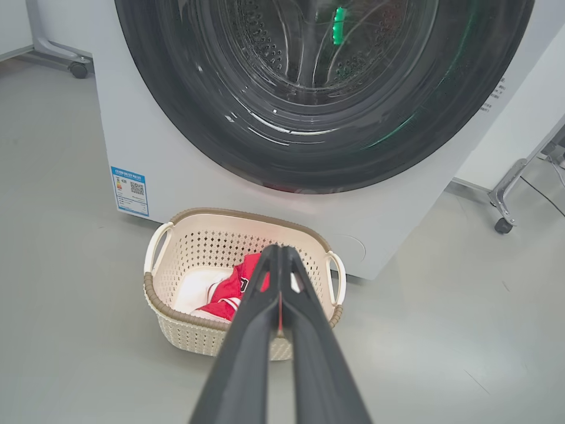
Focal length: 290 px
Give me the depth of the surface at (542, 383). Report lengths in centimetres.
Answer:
Roughly 58.1 centimetres.
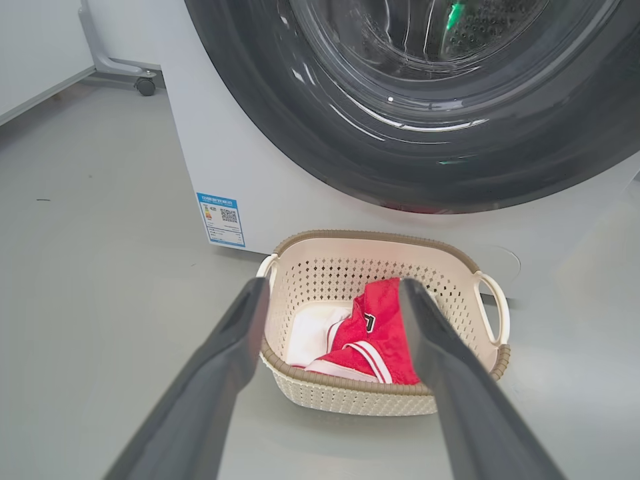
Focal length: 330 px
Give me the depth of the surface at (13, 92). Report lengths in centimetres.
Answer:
Roughly 78.3 centimetres.
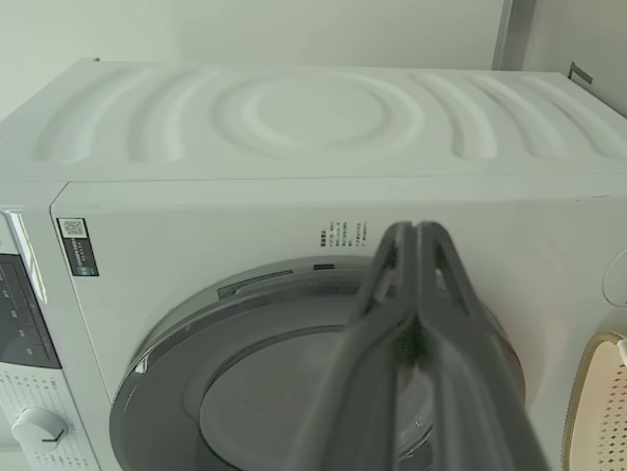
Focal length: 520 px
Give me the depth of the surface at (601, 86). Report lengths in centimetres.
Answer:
Roughly 79.3 centimetres.
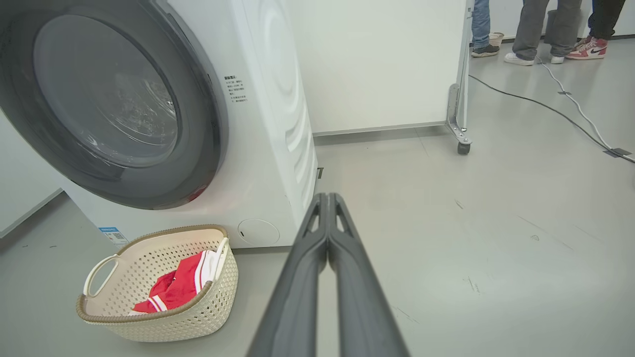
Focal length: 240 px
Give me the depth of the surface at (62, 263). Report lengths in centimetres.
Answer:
Roughly 79.6 centimetres.
